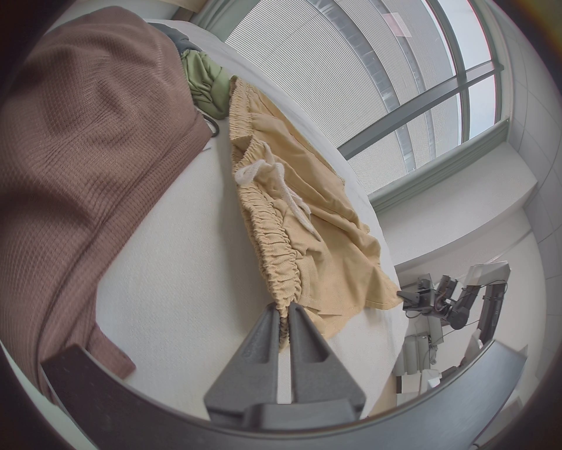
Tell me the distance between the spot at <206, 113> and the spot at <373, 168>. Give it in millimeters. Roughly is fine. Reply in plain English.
The vector from the spot at <206, 113> to the spot at <373, 168> has a length of 1757 millimetres.

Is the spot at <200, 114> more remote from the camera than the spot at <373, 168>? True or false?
false

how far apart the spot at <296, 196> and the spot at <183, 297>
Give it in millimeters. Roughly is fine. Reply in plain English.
The vector from the spot at <296, 196> to the spot at <183, 297> has a length of 119 millimetres.

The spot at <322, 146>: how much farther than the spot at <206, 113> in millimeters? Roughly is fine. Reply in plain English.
Taking the spot at <206, 113> as the reference, the spot at <322, 146> is farther away by 454 millimetres.

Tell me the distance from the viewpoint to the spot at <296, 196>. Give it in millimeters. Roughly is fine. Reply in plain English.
Measured from the camera, the spot at <296, 196> is 138 millimetres away.

